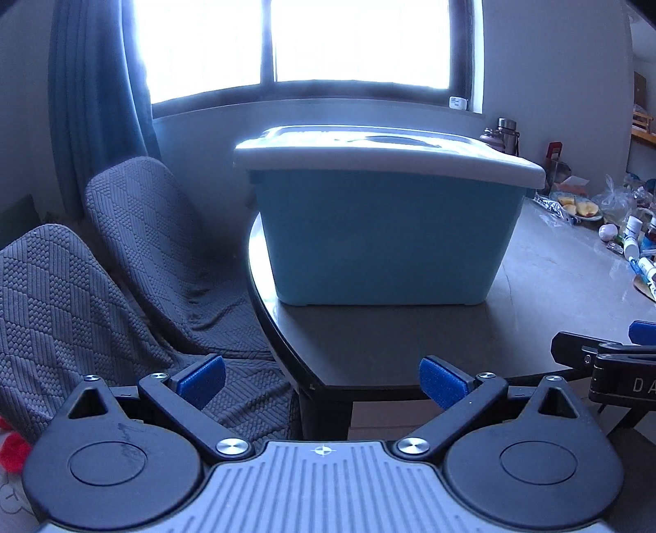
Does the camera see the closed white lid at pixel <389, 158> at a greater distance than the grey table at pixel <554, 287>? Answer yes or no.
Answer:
No.
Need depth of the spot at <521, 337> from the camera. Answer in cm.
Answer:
31.3 centimeters or so.
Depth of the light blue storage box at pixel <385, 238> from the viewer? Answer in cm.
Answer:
It's about 30.0 centimeters away.
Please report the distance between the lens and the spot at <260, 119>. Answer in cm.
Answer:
90.4 centimeters from the camera.
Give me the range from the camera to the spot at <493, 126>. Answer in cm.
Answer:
The camera is 85.1 centimeters from the spot at <493, 126>.
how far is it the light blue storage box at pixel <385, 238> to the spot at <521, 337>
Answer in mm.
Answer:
209 millimeters
